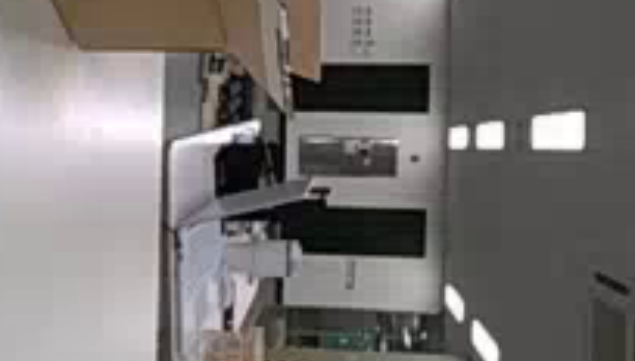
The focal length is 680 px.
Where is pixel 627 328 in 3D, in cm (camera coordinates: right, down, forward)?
(181.8, 87.0, 415.5)

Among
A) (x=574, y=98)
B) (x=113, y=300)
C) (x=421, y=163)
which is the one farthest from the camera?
(x=421, y=163)

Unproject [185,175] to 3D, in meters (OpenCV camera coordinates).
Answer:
(-0.252, -0.010, 1.266)

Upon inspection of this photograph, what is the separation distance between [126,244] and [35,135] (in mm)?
183

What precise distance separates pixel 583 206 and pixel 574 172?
0.324 metres

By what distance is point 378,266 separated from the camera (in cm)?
1119.6

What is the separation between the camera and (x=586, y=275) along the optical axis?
16.157ft

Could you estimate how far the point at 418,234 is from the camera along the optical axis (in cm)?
1111.2

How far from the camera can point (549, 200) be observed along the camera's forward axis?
581.1 cm

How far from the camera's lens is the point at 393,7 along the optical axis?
35.750 ft

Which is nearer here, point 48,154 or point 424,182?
point 48,154

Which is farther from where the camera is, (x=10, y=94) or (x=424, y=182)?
(x=424, y=182)

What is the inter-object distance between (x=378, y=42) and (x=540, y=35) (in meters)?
5.070

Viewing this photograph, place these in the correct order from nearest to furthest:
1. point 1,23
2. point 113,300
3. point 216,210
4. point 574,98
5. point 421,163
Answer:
point 1,23 < point 113,300 < point 216,210 < point 574,98 < point 421,163

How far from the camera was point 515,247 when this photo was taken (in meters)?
6.830

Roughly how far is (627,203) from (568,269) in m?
1.205

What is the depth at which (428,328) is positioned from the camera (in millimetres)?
11187

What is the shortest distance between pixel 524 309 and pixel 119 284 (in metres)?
6.316

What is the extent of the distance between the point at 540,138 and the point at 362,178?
531.0 cm

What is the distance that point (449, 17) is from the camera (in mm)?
10793

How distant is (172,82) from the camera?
13.788 ft

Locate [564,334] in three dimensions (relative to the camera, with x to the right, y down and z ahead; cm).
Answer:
(187.6, 117.3, 534.9)

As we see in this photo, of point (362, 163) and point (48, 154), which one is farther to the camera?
point (362, 163)
